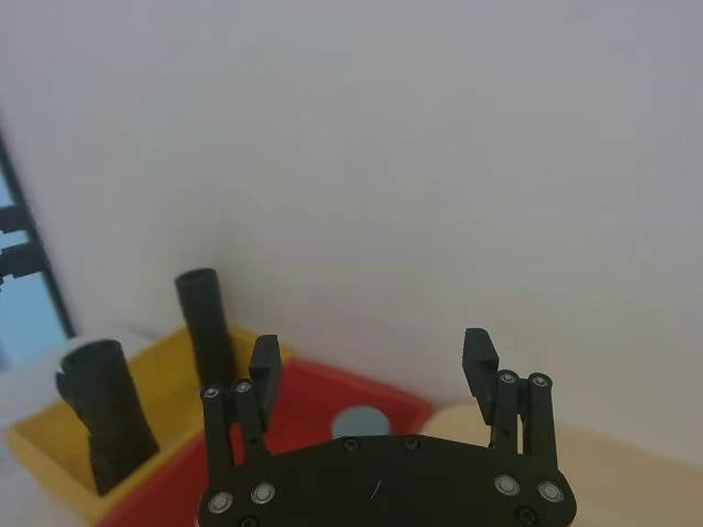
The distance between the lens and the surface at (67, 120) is 592 millimeters.
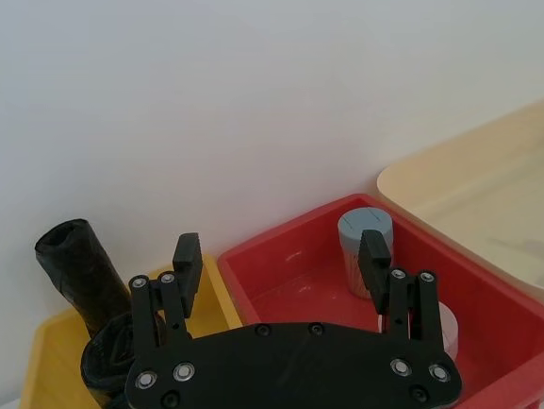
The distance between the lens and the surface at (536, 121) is 496 millimeters.
